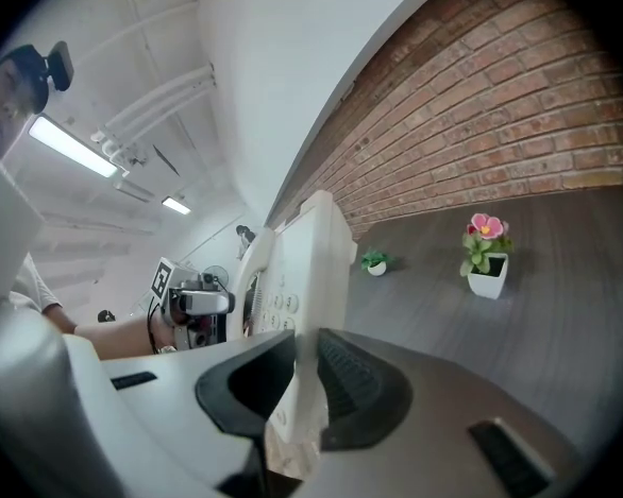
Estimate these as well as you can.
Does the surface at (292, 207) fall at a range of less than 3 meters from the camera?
Yes

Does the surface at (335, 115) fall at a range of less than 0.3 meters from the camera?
No

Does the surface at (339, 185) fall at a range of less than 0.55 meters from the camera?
No

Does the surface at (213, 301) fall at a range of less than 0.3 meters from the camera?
Yes

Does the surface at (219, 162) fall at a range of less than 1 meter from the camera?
No

